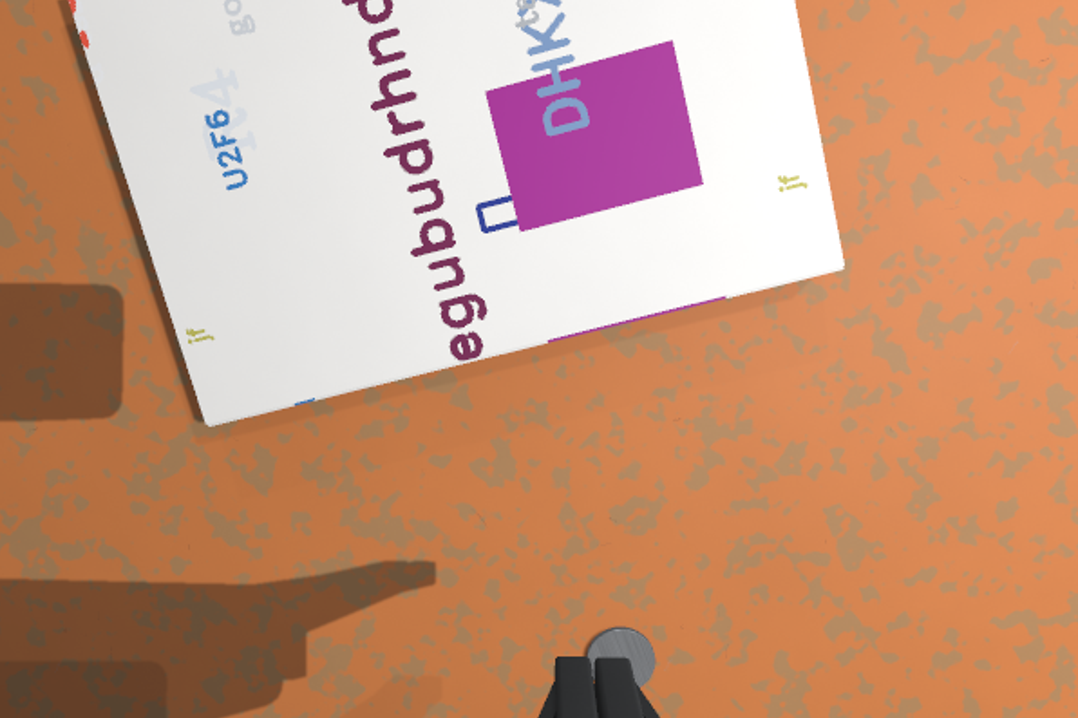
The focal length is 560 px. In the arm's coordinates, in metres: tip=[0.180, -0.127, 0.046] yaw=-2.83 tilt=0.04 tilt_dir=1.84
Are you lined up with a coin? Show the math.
Coin: at (624, 648)
Spot straight below the gripper: (575, 528)
Error right in the image ~ 0.018 m
Error up in the image ~ -0.043 m
Image right, in the arm's axes = (cos(yaw), sin(yaw)) = (cos(-2.83), sin(-2.83)) = (-0.952, -0.307)
Image up, in the arm's axes = (-sin(yaw), cos(yaw)) = (0.307, -0.952)
Move = error right * image right + error up * image up = 0.018 * (-0.952, -0.307) + (-0.043) * (0.307, -0.952) = (-0.030, 0.035) m
Goal = tip + move = (0.180, -0.127) + (-0.030, 0.035) = (0.150, -0.092) m
Distance to move = sqrt((-0.030)**2 + 0.035**2) = 0.046 m
Lined up (within 0.02 m)? 0.046 >= 0.02, so no
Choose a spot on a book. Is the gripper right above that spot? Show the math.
Book: at (453, 134)
Spot straight below the gripper: (575, 528)
Error right in the image ~ -0.039 m
Error up in the image ~ 0.126 m
Image right, in the arm's axes = (cos(yaw), sin(yaw)) = (cos(-2.83), sin(-2.83)) = (-0.952, -0.307)
Image up, in the arm's axes = (-sin(yaw), cos(yaw)) = (0.307, -0.952)
Move = error right * image right + error up * image up = -0.039 * (-0.952, -0.307) + 0.126 * (0.307, -0.952) = (0.076, -0.108) m
Goal = tip + move = (0.180, -0.127) + (0.076, -0.108) = (0.256, -0.235) m
Distance to move = sqrt(0.076**2 + (-0.108)**2) = 0.132 m
Lined up (within 0.02 m)? 0.132 >= 0.02, so no
